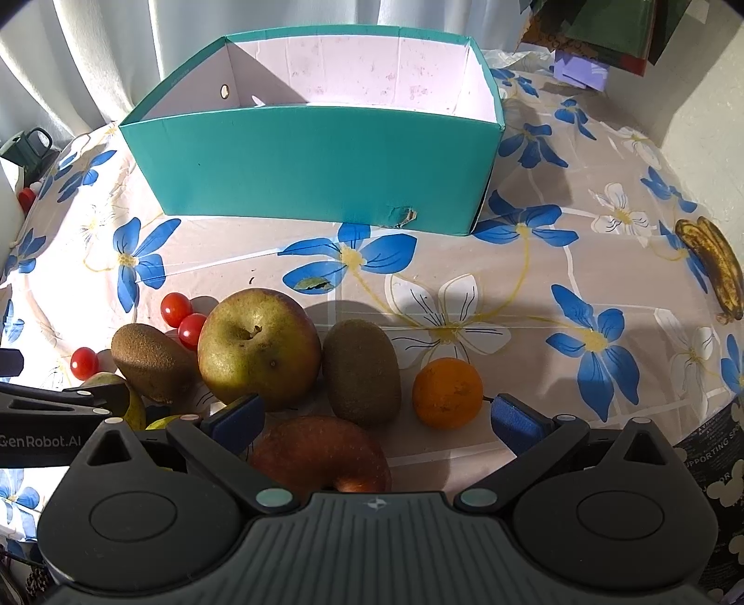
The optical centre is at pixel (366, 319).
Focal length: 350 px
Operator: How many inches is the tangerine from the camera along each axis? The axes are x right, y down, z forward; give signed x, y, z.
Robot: (1.5, 1.6, 7.1)
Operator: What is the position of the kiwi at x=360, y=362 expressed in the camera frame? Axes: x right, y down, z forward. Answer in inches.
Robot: (-0.3, 1.1, 7.5)
